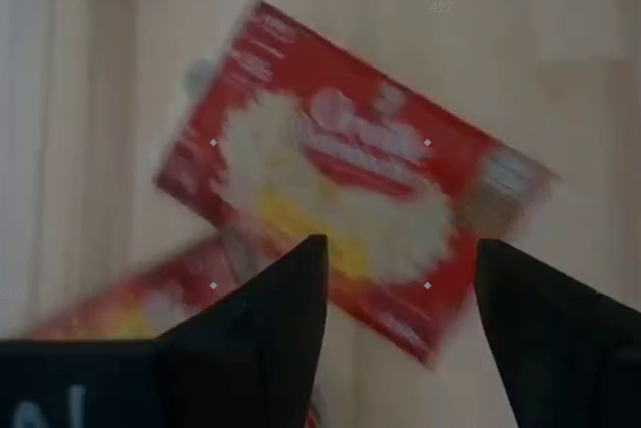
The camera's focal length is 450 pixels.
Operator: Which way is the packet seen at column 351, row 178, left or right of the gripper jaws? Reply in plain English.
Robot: In the photo, the packet seen at column 351, row 178 is found to the left of the gripper.
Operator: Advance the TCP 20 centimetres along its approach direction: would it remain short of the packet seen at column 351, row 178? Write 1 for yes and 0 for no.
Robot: 0
